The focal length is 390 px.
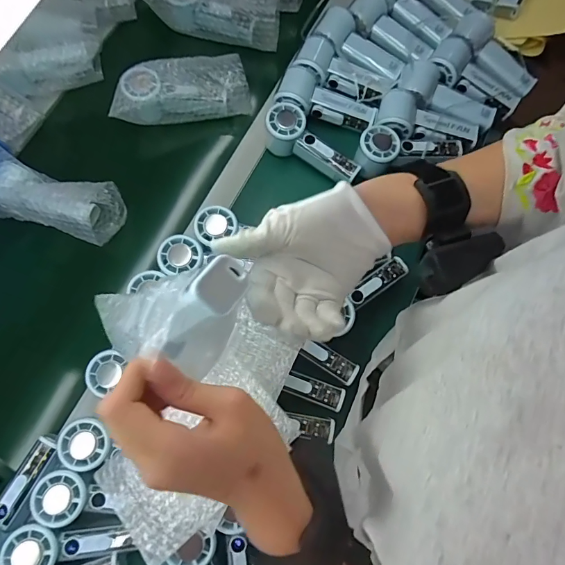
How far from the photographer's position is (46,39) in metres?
0.59

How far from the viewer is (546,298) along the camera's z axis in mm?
157

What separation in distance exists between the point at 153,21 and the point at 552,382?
809mm

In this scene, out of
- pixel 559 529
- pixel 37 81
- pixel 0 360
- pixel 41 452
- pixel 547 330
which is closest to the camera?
pixel 559 529

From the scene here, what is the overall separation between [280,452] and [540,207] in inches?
10.24

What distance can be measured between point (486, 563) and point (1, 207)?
0.65 meters

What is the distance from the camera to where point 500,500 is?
14.4cm

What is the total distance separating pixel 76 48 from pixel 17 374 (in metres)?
0.59

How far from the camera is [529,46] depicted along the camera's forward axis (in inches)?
25.24

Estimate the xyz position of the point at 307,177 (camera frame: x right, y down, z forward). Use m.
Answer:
(0.038, -0.162, 0.603)

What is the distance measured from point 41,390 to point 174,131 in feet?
1.87

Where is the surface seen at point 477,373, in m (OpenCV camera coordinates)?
(0.085, 0.040, 0.169)

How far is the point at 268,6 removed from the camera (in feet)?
1.98

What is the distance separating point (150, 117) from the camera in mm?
596

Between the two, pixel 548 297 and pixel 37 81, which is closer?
pixel 548 297

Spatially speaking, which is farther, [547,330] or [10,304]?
[10,304]

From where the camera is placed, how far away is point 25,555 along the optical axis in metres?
0.42

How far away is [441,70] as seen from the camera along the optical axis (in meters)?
0.59

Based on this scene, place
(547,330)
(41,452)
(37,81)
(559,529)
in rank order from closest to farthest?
(559,529) → (547,330) → (41,452) → (37,81)

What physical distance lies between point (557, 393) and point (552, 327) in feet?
0.08

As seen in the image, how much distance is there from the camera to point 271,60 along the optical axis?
2.226ft

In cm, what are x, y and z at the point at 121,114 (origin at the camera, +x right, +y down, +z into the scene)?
(-23.5, -24.5, 57.2)

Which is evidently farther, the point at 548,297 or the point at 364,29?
the point at 364,29
